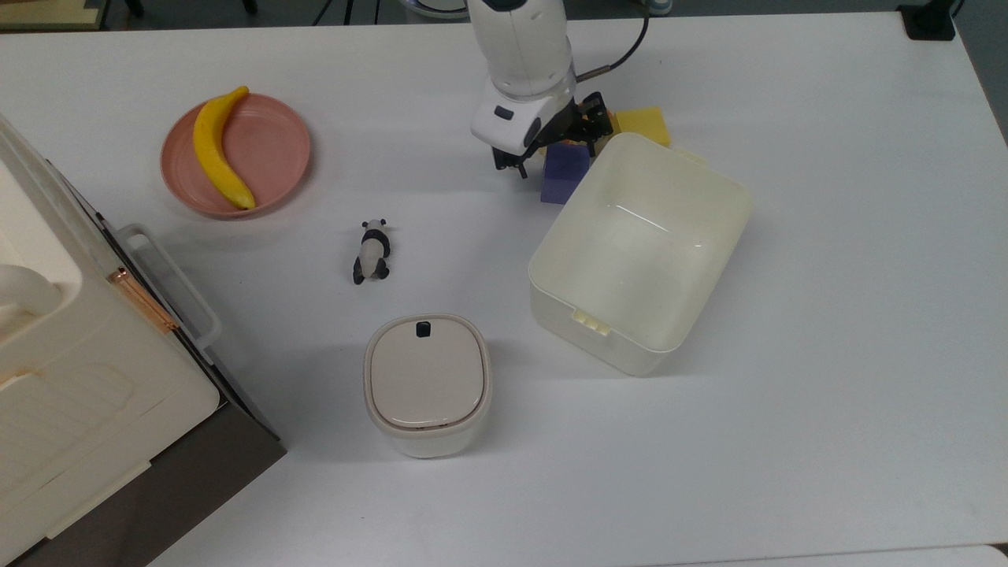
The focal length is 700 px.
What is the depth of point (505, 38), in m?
0.64
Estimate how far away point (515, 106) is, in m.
0.72
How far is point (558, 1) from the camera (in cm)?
63.8
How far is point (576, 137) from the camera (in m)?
0.85
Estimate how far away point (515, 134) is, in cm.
72.3
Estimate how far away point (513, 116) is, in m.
0.72
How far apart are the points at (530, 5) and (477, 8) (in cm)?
4.8
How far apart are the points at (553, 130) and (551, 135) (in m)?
0.008
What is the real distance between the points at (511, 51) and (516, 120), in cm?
8.6
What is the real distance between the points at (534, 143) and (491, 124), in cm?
12.1
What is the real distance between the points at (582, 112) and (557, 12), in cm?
19.9
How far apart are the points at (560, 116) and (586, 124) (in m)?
0.11
